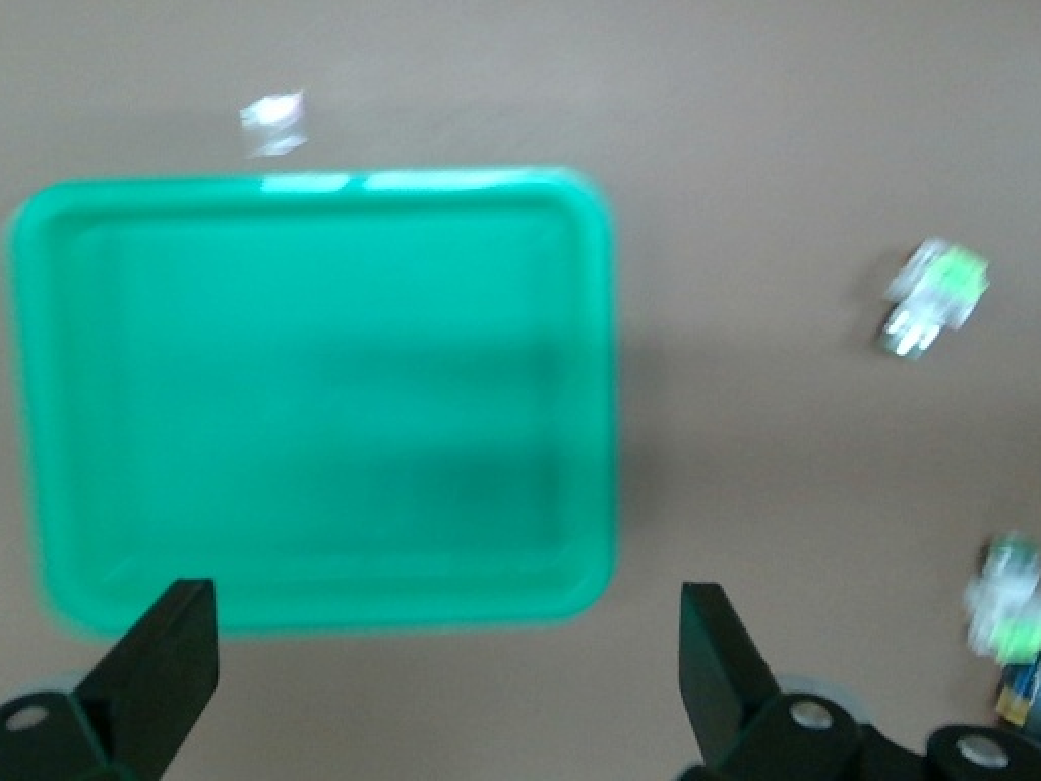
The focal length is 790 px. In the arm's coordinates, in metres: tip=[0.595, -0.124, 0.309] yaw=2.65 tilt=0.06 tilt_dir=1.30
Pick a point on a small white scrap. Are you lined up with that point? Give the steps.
Small white scrap: pixel (275, 118)
Where the gripper would land: (476, 328)
Error right in the image: about -0.112 m
Error up in the image: about 0.125 m
Image right, in the arm's axes = (cos(yaw), sin(yaw)) = (cos(2.65), sin(2.65)) = (-0.882, 0.472)
Image up, in the arm's axes = (-sin(yaw), cos(yaw)) = (-0.472, -0.882)
Move = error right * image right + error up * image up = -0.112 * (-0.882, 0.472) + 0.125 * (-0.472, -0.882) = (0.040, -0.163) m
Goal = tip + move = (0.595, -0.124) + (0.040, -0.163) = (0.635, -0.287) m
Length of the move = sqrt(0.040^2 + (-0.163)^2) = 0.168 m
Lined up (within 0.02 m)? 0.168 >= 0.02, so no
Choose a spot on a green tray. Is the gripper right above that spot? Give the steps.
Green tray: pixel (320, 393)
Where the gripper would land: (476, 328)
Error right in the image: about -0.095 m
Error up in the image: about -0.038 m
Image right, in the arm's axes = (cos(yaw), sin(yaw)) = (cos(2.65), sin(2.65)) = (-0.882, 0.472)
Image up, in the arm's axes = (-sin(yaw), cos(yaw)) = (-0.472, -0.882)
Move = error right * image right + error up * image up = -0.095 * (-0.882, 0.472) + (-0.038) * (-0.472, -0.882) = (0.102, -0.011) m
Goal = tip + move = (0.595, -0.124) + (0.102, -0.011) = (0.697, -0.135) m
Length of the move = sqrt(0.102^2 + (-0.011)^2) = 0.103 m
Lined up (within 0.02 m)? 0.103 >= 0.02, so no
